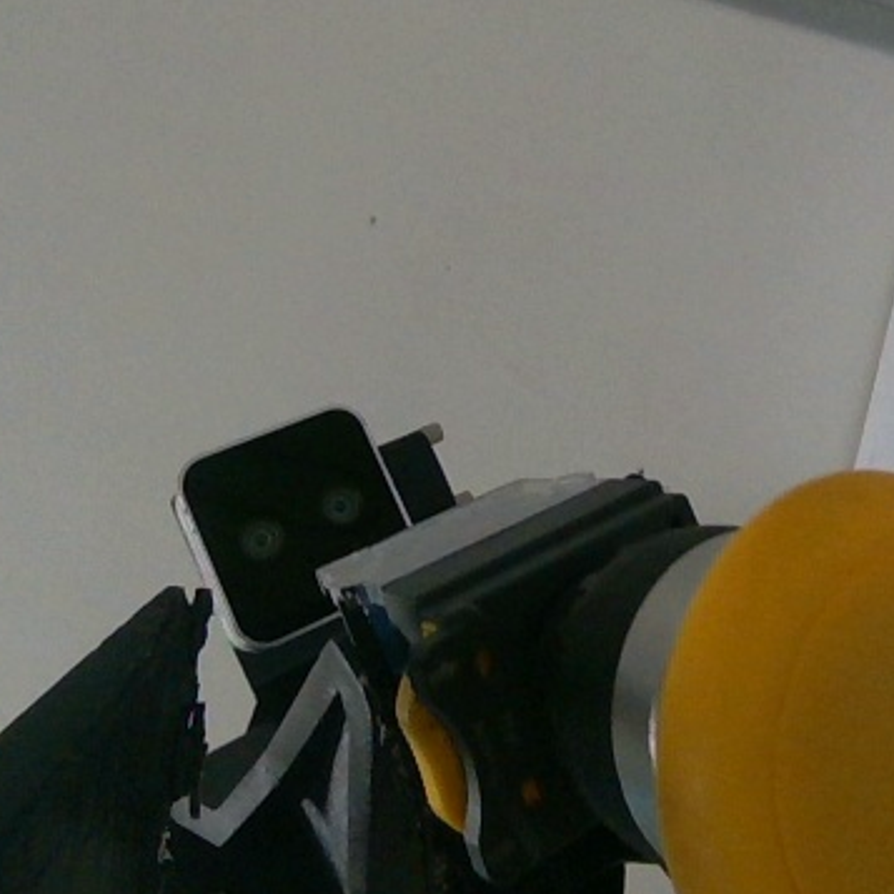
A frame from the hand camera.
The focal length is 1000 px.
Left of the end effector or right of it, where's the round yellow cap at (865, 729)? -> Right, as far as I can tell.
